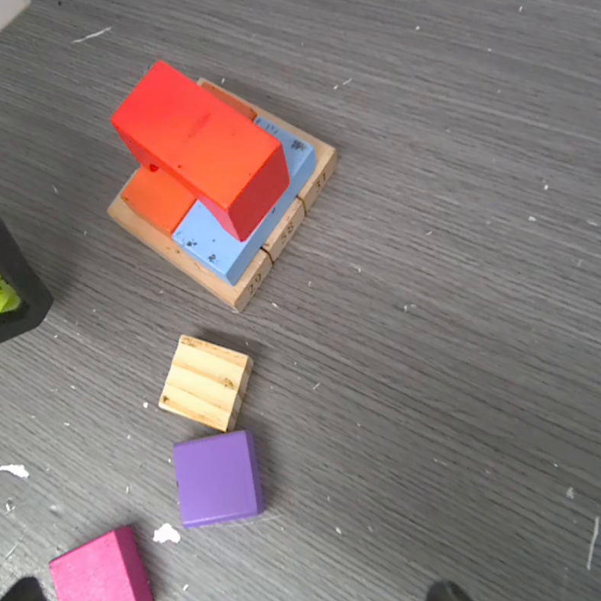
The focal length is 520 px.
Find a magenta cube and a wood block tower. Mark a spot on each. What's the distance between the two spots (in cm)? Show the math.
Magenta cube: pixel (100, 585), depth ≈ 19.4 cm
Wood block tower: pixel (217, 180), depth ≈ 17.5 cm
Offset across the image ≈ 14.4 cm
Depth offset = 19.4 - 17.5 = 1.9 cm
Straight-line distance = √(offset across the image² + depth offset²) = √(14.4² + 1.9²) = 14.5 cm
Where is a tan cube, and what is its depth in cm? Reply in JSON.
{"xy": [205, 382], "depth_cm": 20.6}
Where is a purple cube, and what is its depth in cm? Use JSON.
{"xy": [217, 478], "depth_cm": 19.5}
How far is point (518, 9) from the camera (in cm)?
23.3
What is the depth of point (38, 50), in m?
0.288
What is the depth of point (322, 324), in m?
0.216
